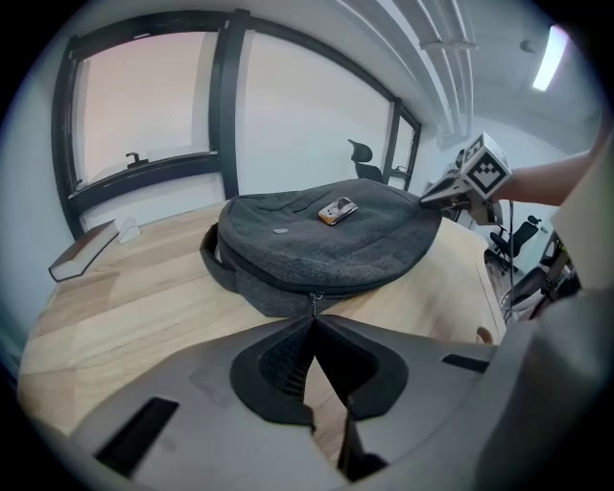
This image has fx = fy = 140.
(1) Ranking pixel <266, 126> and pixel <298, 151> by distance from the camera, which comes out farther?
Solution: pixel <298, 151>
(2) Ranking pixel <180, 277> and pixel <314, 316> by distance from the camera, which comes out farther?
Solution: pixel <180, 277>
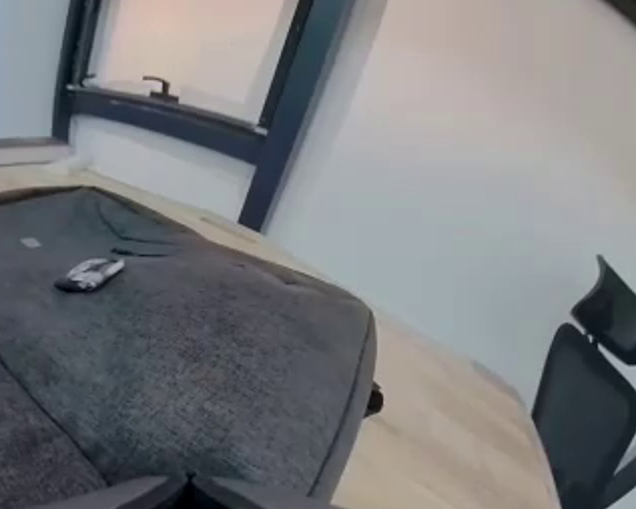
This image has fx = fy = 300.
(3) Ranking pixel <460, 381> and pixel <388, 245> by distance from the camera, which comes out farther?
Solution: pixel <388, 245>
